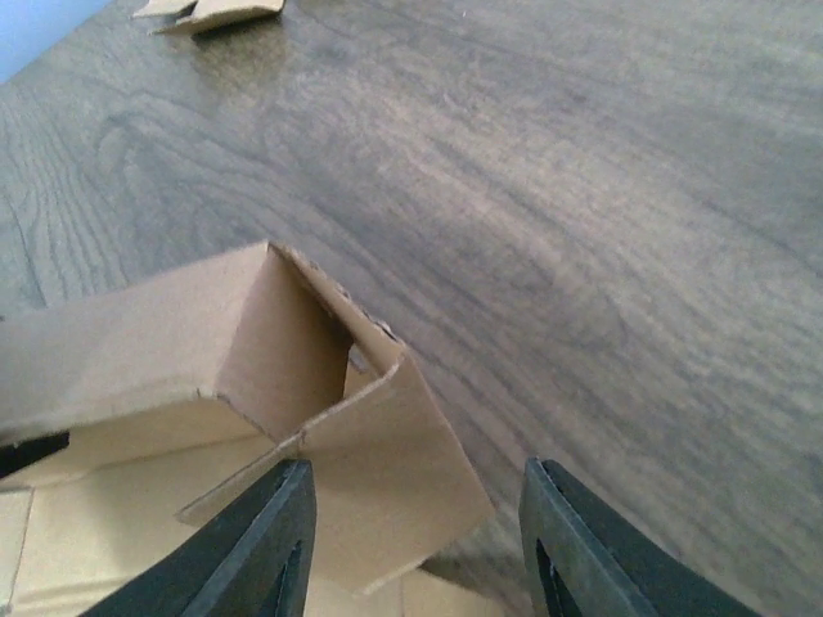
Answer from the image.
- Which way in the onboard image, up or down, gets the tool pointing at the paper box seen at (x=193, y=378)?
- up
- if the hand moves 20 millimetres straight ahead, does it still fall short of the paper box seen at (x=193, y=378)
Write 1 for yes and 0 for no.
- 0
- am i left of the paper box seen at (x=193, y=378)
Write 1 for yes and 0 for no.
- 0
